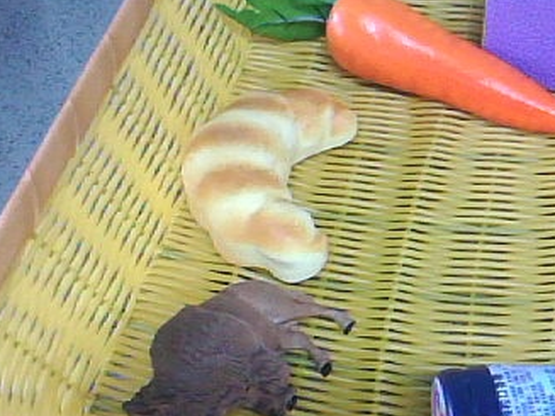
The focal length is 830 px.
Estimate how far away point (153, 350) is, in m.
0.316
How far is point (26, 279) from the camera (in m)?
0.302
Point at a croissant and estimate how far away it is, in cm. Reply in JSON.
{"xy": [240, 155], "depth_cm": 36.5}
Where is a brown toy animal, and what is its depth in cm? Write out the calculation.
Pixel: (218, 352)
Edge pixels: (158, 330), (294, 400)
Span in the image = sqrt((294 - 158)**2 + (400 - 330)**2) = 153 px
True span ~ 5.9 cm
Depth = focal length * true span / span in the image = 830 * 5.9 / 153 = 32.0 cm
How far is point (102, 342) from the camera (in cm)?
33.7
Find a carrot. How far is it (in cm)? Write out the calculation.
Pixel: (384, 41)
Edge pixels: (390, 86), (420, 14)
Span in the image = sqrt((420 - 390)**2 + (86 - 14)**2) = 78 px
True span ~ 3.8 cm
Depth = focal length * true span / span in the image = 830 * 3.8 / 78 = 40.4 cm
